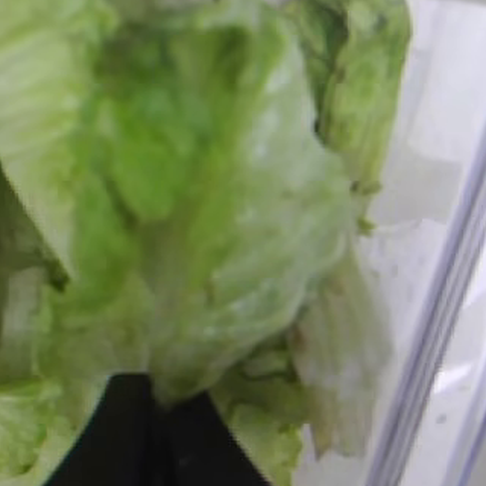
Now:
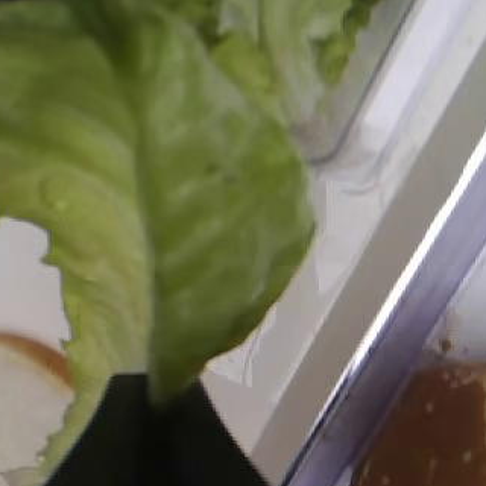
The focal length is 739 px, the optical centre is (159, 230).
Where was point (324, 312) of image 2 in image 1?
out of view
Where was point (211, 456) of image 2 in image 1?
on the gripper
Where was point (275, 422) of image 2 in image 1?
out of view
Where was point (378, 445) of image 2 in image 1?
out of view
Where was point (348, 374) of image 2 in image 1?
out of view
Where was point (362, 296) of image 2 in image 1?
out of view
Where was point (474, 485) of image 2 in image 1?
out of view
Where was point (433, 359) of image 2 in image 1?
out of view
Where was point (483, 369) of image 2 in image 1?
out of view
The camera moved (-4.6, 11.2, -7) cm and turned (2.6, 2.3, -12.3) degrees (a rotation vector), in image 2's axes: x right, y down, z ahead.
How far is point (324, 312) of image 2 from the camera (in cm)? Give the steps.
Match in image 1: out of view, so can't triangulate
Depth by eye: about 25.9 cm
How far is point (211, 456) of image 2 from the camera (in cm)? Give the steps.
Match in image 1: it moves with the camera, so can't triangulate
Depth by eye: about 9.1 cm
